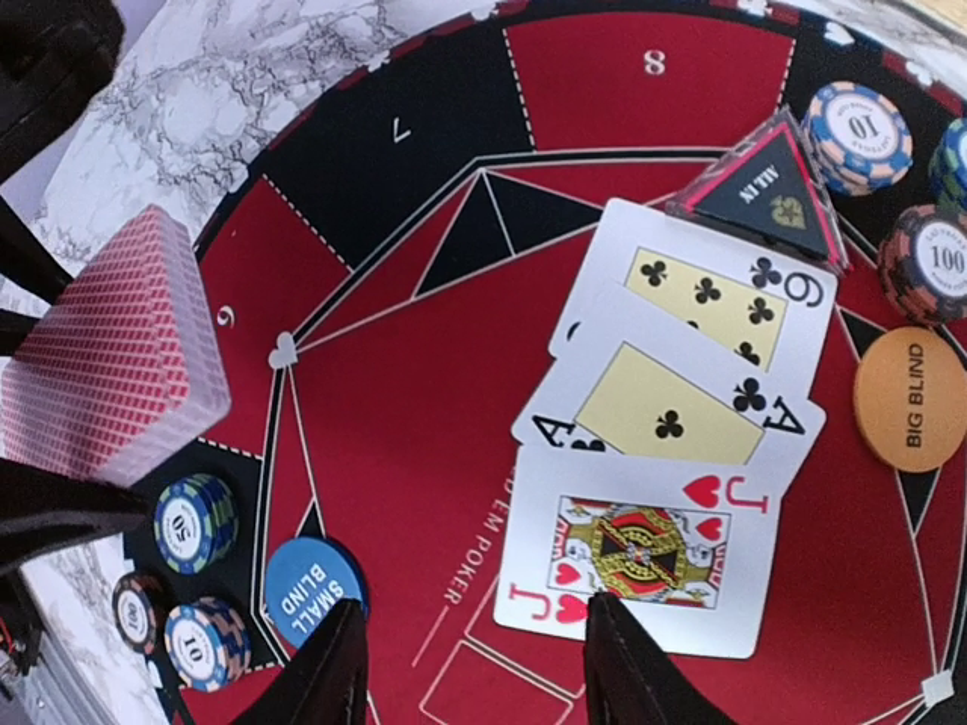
Looking down the gripper's axis, how far ahead of the tips is the ace, in inches?
2.9 inches
Tell me the sideways distance I'd have to cover to line up with the ace. Answer in inches.
2.4 inches right
